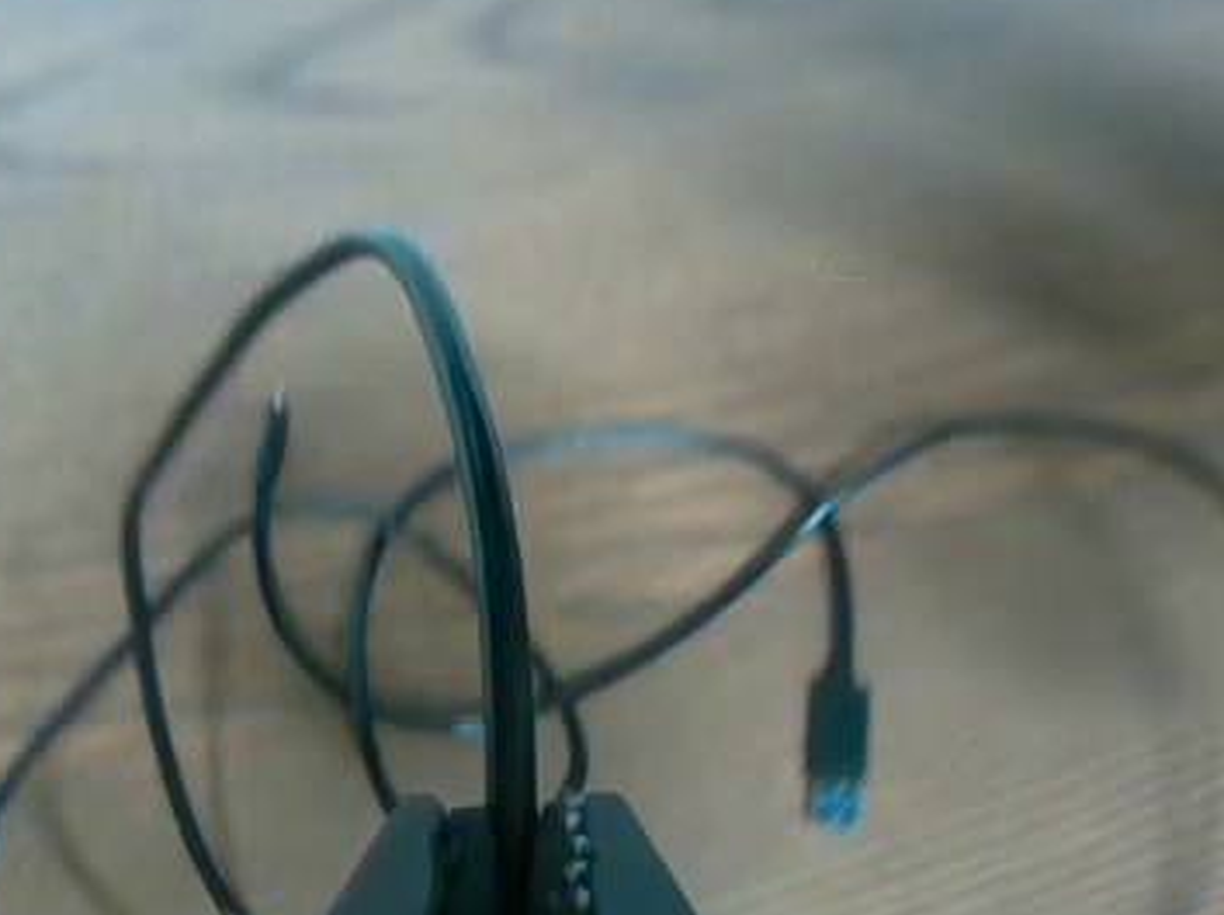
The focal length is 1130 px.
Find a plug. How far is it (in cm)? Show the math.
Position in the image: (840, 698)
Edge pixels: (837, 674), (837, 833)
Size in pixels = 833 − 674 = 159 px
True size ≈ 4.3 cm
Distance = focal length × true size ÷ size in pixels = 1130 × 4.3 ÷ 159 = 30.6 cm
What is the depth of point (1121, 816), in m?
0.305
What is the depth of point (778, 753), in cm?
31.0
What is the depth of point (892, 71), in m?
0.449
